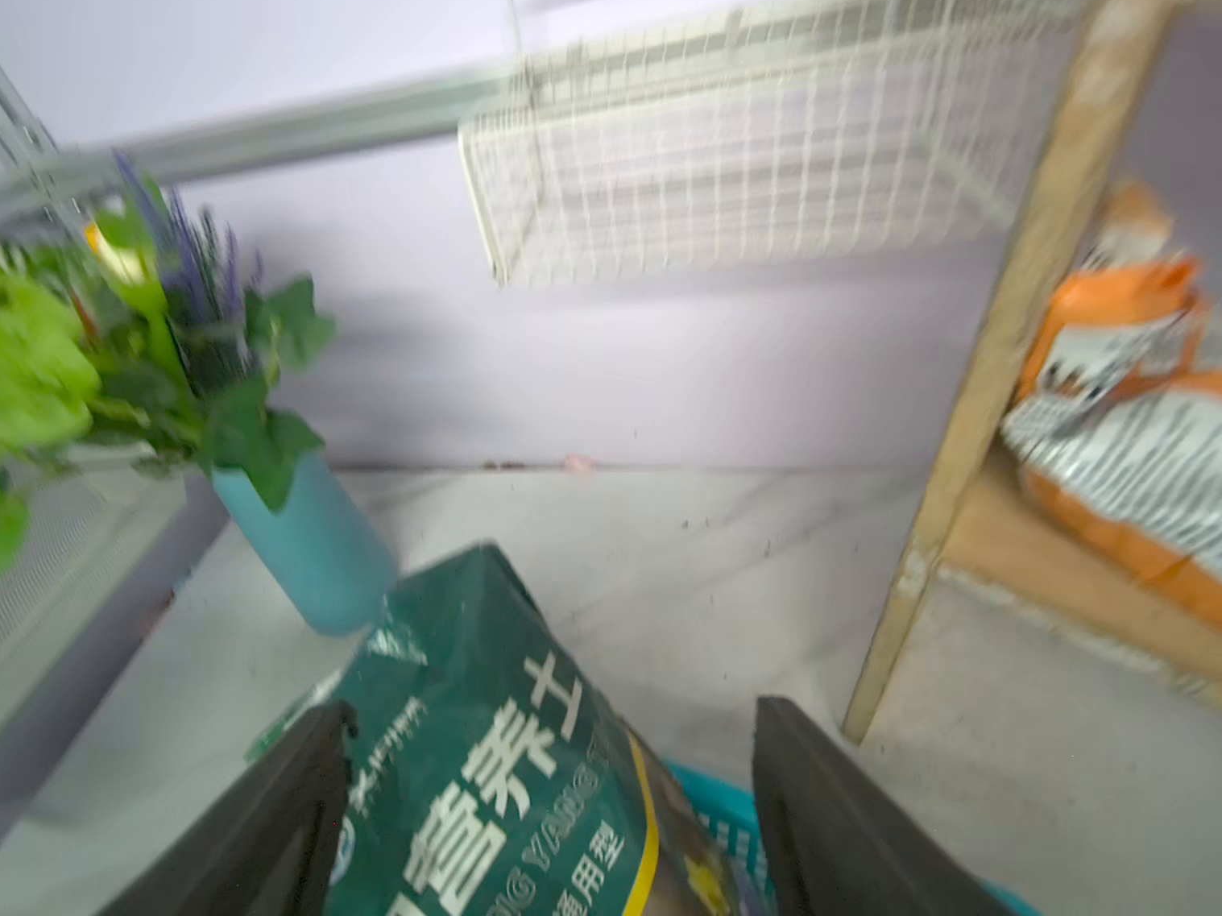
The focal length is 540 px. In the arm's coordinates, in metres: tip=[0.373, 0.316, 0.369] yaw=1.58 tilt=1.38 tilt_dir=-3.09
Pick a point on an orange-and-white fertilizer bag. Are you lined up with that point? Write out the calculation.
Orange-and-white fertilizer bag: pixel (1166, 417)
Spot straight below the gripper: below the image
Gap right in the image: about 0.230 m
Gap up in the image: about 0.126 m
Image right, in the arm's axes = (cos(yaw), sin(yaw)) = (cos(1.58), sin(1.58)) = (-0.009, 1.000)
Image up, in the arm's axes = (-sin(yaw), cos(yaw)) = (-1.000, -0.009)
Move = gap right * image right + gap up * image up = 0.230 * (-0.009, 1.000) + 0.126 * (-1.000, -0.009) = (-0.128, 0.229) m
Goal = tip + move = (0.373, 0.316) + (-0.128, 0.229) = (0.245, 0.545) m
Length of the move = sqrt((-0.128)^2 + 0.229^2) = 0.262 m
Lined up (within 0.02 m)? 0.262 >= 0.02, so no
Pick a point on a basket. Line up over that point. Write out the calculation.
Basket: pixel (608, 176)
Spot straight below the gripper: below the image
Gap right in the image: about 0.042 m
Gap up in the image: about 0.396 m
Image right, in the arm's axes = (cos(yaw), sin(yaw)) = (cos(1.58), sin(1.58)) = (-0.009, 1.000)
Image up, in the arm's axes = (-sin(yaw), cos(yaw)) = (-1.000, -0.009)
Move = gap right * image right + gap up * image up = 0.042 * (-0.009, 1.000) + 0.396 * (-1.000, -0.009) = (-0.396, 0.038) m
Goal = tip + move = (0.373, 0.316) + (-0.396, 0.038) = (-0.023, 0.354) m
Length of the move = sqrt((-0.396)^2 + 0.038^2) = 0.398 m
Lined up before the move (within 0.02 m)? 0.398 >= 0.02, so no
